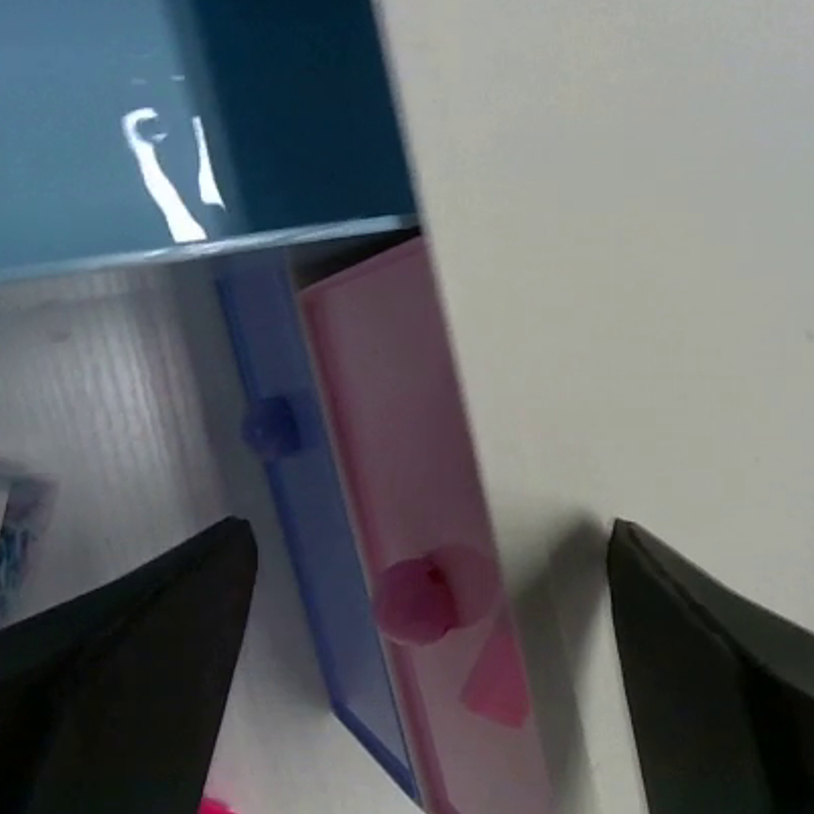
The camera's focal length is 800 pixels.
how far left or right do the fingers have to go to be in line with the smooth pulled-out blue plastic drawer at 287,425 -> Seen from the wrist camera, the smooth pulled-out blue plastic drawer at 287,425 is offset from the fingertips by 4.7 cm left.
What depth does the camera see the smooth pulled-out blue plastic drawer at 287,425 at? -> The smooth pulled-out blue plastic drawer at 287,425 is at a depth of 24.1 cm.
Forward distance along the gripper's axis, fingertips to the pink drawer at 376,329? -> The gripper's remaining advance to be level with the pink drawer at 376,329 is 4.7 cm.
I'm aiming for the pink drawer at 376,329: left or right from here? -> To grasp the pink drawer at 376,329, the jaws have to slide left.
